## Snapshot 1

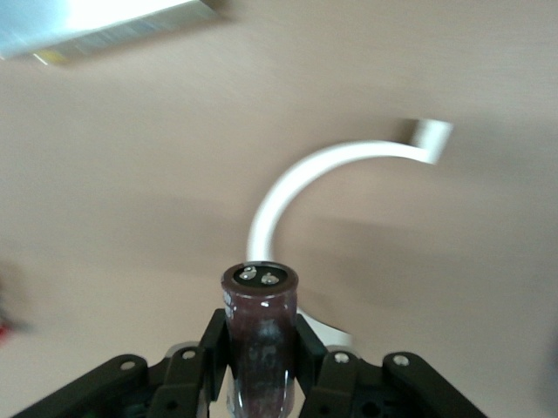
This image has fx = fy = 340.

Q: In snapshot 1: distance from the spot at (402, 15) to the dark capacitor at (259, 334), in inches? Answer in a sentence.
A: From the spot at (402, 15) to the dark capacitor at (259, 334) it is 7.7 inches.
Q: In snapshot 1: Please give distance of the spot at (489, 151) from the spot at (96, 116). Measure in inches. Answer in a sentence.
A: A string stretched from the spot at (489, 151) to the spot at (96, 116) would measure 10.6 inches.
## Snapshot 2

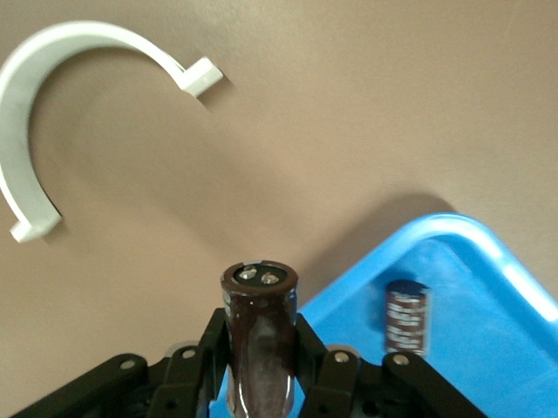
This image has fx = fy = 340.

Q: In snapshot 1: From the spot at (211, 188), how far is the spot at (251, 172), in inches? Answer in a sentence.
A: distance from the spot at (211, 188) to the spot at (251, 172) is roughly 1.3 inches
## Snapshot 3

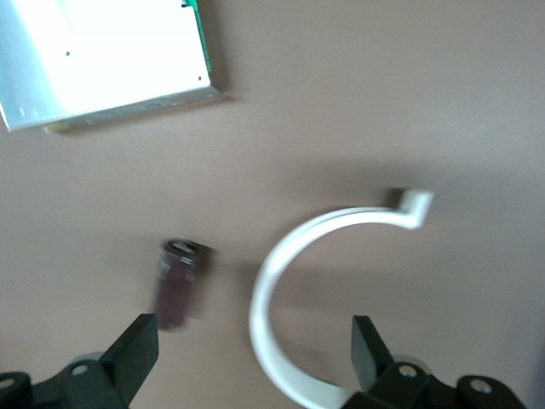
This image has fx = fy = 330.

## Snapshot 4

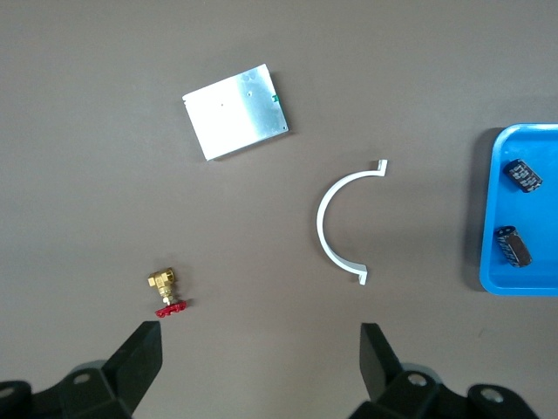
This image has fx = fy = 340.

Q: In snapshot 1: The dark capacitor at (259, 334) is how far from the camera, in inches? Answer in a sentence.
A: Along the camera's viewing axis, the dark capacitor at (259, 334) is 5.0 inches out.
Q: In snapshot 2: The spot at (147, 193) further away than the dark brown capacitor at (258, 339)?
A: yep
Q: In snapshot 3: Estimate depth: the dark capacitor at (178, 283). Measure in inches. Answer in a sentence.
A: Relative to the camera, the dark capacitor at (178, 283) sits at a depth of 9.3 inches.
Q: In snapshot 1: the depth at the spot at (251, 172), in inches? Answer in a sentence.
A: Relative to the camera, the spot at (251, 172) sits at a depth of 9.5 inches.
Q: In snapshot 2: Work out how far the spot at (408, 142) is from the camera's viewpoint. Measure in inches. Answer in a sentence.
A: Along the camera's viewing axis, the spot at (408, 142) is 8.7 inches out.
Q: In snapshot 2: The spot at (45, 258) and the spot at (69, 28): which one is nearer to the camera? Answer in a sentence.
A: Between the spot at (45, 258) and the spot at (69, 28), the lens is nearest to the spot at (69, 28).
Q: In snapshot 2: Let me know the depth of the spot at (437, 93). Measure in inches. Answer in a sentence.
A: The spot at (437, 93) has a depth from the camera of 8.4 inches.
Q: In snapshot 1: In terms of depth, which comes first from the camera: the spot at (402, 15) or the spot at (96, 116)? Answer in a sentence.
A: Of the spot at (402, 15) and the spot at (96, 116), nearest the camera position is the spot at (402, 15).
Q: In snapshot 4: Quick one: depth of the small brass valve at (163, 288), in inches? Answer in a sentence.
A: Along the camera's viewing axis, the small brass valve at (163, 288) is 21.8 inches out.
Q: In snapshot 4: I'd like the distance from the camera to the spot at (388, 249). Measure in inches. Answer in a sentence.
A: Along the camera's viewing axis, the spot at (388, 249) is 21.8 inches out.
